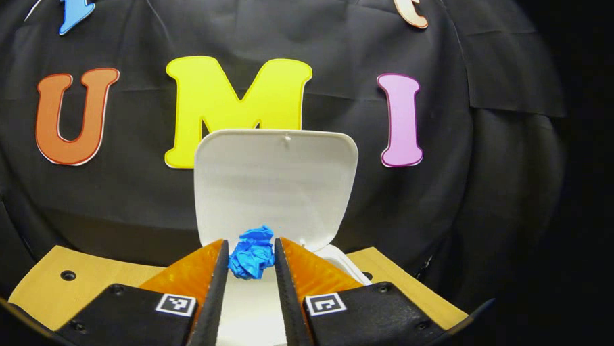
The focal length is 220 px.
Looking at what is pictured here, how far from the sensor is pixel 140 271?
400mm

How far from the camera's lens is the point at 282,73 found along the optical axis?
44.6 cm

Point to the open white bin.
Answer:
(257, 315)

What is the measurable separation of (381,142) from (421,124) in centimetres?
18.3

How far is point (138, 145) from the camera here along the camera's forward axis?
360 millimetres

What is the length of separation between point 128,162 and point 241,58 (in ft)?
1.237

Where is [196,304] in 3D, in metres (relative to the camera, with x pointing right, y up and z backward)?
(-0.037, -0.059, -0.061)

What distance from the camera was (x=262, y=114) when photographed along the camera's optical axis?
45.0 cm

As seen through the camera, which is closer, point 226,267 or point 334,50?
point 226,267

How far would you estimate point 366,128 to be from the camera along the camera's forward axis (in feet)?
1.772

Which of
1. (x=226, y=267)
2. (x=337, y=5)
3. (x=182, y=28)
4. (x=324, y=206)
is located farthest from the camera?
(x=337, y=5)

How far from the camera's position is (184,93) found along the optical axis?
0.378 metres

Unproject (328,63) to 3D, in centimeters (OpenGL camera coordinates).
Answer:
(6.8, 30.4, -48.1)

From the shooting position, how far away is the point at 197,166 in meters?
0.193

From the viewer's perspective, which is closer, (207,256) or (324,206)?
(207,256)

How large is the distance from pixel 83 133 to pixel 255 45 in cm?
48.8

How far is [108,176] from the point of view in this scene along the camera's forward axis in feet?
1.106

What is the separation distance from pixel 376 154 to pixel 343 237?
284mm
